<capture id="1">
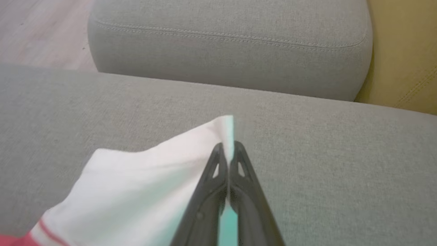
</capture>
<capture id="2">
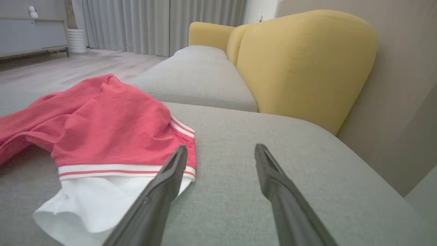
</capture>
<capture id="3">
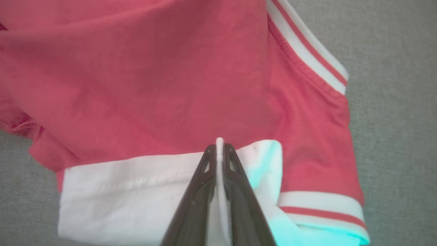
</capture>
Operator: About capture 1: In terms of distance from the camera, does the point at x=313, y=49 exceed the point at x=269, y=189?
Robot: Yes.
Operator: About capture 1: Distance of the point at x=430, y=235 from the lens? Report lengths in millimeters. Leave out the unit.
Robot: 172
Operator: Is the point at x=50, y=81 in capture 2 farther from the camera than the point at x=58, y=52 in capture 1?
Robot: Yes.
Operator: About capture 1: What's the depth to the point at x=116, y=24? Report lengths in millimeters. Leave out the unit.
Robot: 428
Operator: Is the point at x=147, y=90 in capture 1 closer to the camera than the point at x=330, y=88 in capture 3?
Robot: No.
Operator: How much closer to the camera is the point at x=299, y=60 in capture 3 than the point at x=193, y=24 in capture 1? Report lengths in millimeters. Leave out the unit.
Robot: 286
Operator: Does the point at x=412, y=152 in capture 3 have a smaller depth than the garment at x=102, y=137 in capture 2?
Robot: Yes.
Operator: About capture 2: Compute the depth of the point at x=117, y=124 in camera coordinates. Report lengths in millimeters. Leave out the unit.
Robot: 239
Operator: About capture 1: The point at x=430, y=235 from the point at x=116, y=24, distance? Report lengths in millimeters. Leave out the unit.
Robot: 534
